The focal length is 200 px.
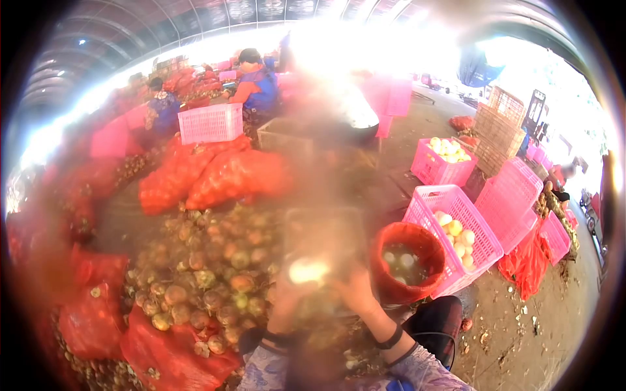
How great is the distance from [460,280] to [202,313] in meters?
1.059

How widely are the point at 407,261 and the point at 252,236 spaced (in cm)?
75.9

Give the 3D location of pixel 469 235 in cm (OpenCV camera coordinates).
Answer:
(83.3, 18.9, 78.8)

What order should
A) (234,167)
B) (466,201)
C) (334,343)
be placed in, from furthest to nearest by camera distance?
1. (234,167)
2. (466,201)
3. (334,343)

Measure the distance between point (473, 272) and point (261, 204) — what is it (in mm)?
1252

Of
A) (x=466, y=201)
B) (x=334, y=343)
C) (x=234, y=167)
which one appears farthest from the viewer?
(x=234, y=167)

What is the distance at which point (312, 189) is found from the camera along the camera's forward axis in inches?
54.86

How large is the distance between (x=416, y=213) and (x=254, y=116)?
167.2cm

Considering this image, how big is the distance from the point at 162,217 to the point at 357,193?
5.005 feet

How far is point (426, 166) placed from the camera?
1.271 meters

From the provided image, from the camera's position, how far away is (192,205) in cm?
118.6

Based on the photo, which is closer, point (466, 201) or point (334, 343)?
point (334, 343)

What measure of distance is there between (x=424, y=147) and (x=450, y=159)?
0.753 ft

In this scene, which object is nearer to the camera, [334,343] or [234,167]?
[334,343]

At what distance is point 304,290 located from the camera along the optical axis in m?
0.384

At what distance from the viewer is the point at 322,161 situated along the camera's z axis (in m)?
1.437

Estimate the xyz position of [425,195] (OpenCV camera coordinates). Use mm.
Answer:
(608, -19, 927)

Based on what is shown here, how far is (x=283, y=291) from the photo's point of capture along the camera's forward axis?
0.386m

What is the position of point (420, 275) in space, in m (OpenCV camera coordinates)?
(0.481, 0.331, 0.731)

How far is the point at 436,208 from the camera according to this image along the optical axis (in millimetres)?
1020

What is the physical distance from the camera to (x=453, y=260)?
0.622m

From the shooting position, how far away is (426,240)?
740mm
